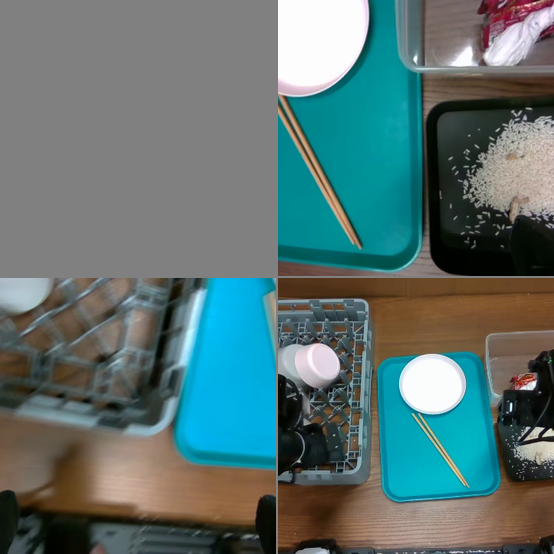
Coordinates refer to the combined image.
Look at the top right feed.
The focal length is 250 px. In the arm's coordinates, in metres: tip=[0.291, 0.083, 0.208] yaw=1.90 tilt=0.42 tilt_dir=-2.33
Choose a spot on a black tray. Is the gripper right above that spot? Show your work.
Black tray: pixel (443, 191)
Where the gripper would land: (426, 156)
Error right in the picture ≈ 0.020 m
Error up in the picture ≈ -0.044 m
Picture right, in the arm's axes = (cos(yaw), sin(yaw)) = (cos(1.90), sin(1.90)) = (-0.323, 0.946)
Picture up, in the arm's axes = (-sin(yaw), cos(yaw)) = (-0.946, -0.323)
Move = error right * picture right + error up * picture up = 0.020 * (-0.323, 0.946) + (-0.044) * (-0.946, -0.323) = (0.035, 0.033) m
Goal = tip + move = (0.291, 0.083) + (0.035, 0.033) = (0.326, 0.116) m
Length of the move = sqrt(0.035^2 + 0.033^2) = 0.048 m
Lined up (within 0.02 m)? 0.048 >= 0.02, so no
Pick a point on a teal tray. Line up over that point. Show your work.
Teal tray: pixel (385, 153)
Where the gripper would land: (426, 156)
Error right in the picture ≈ -0.053 m
Error up in the picture ≈ 0.000 m
Picture right, in the arm's axes = (cos(yaw), sin(yaw)) = (cos(1.90), sin(1.90)) = (-0.323, 0.946)
Picture up, in the arm's axes = (-sin(yaw), cos(yaw)) = (-0.946, -0.323)
Move = error right * picture right + error up * picture up = -0.053 * (-0.323, 0.946) + 0.000 * (-0.946, -0.323) = (0.017, -0.050) m
Goal = tip + move = (0.291, 0.083) + (0.017, -0.050) = (0.308, 0.033) m
Length of the move = sqrt(0.017^2 + (-0.050)^2) = 0.053 m
Lined up before the move (within 0.02 m)? 0.053 >= 0.02, so no
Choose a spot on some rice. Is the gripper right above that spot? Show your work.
Rice: pixel (546, 166)
Where the gripper would land: (426, 156)
Error right in the picture ≈ 0.132 m
Error up in the picture ≈ -0.007 m
Picture right, in the arm's axes = (cos(yaw), sin(yaw)) = (cos(1.90), sin(1.90)) = (-0.323, 0.946)
Picture up, in the arm's axes = (-sin(yaw), cos(yaw)) = (-0.946, -0.323)
Move = error right * picture right + error up * picture up = 0.132 * (-0.323, 0.946) + (-0.007) * (-0.946, -0.323) = (-0.036, 0.127) m
Goal = tip + move = (0.291, 0.083) + (-0.036, 0.127) = (0.255, 0.210) m
Length of the move = sqrt((-0.036)^2 + 0.127^2) = 0.132 m
Lined up (within 0.02 m)? 0.132 >= 0.02, so no
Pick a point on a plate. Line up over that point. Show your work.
Plate: pixel (301, 42)
Where the gripper would land: (426, 156)
Error right in the picture ≈ -0.170 m
Error up in the picture ≈ 0.147 m
Picture right, in the arm's axes = (cos(yaw), sin(yaw)) = (cos(1.90), sin(1.90)) = (-0.323, 0.946)
Picture up, in the arm's axes = (-sin(yaw), cos(yaw)) = (-0.946, -0.323)
Move = error right * picture right + error up * picture up = -0.170 * (-0.323, 0.946) + 0.147 * (-0.946, -0.323) = (-0.084, -0.208) m
Goal = tip + move = (0.291, 0.083) + (-0.084, -0.208) = (0.207, -0.125) m
Length of the move = sqrt((-0.084)^2 + (-0.208)^2) = 0.224 m
Lined up before the move (within 0.02 m)? 0.224 >= 0.02, so no
